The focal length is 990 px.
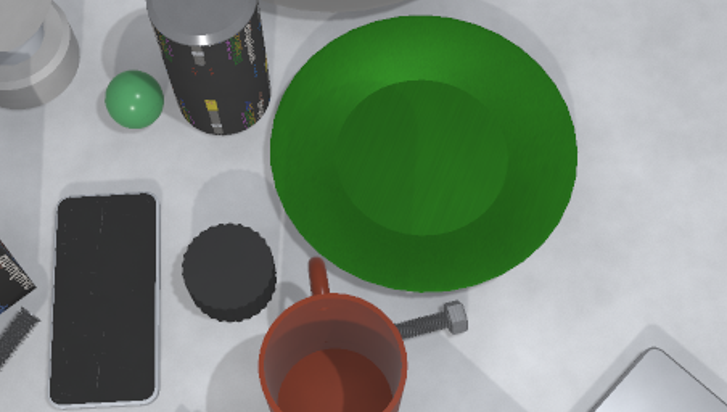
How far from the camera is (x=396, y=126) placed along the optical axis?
2.258 ft

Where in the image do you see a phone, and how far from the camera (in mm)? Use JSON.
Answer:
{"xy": [105, 301], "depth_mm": 631}

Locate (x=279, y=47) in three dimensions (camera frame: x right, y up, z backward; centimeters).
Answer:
(-6.1, 11.3, -71.6)

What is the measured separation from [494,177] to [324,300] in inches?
7.59

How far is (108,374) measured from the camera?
61.2 centimetres

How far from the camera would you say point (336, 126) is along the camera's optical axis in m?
0.69

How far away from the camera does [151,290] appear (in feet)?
2.08

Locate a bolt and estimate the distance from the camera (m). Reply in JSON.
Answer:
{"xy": [436, 322], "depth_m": 0.624}

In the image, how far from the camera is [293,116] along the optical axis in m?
0.68

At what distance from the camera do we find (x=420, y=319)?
62.3 centimetres

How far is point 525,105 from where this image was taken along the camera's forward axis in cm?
68.7

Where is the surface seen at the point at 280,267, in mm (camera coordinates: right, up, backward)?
(-55, -41, -651)

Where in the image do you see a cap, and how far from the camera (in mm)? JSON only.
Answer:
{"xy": [229, 272], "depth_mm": 618}

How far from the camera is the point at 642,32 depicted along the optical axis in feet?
2.38
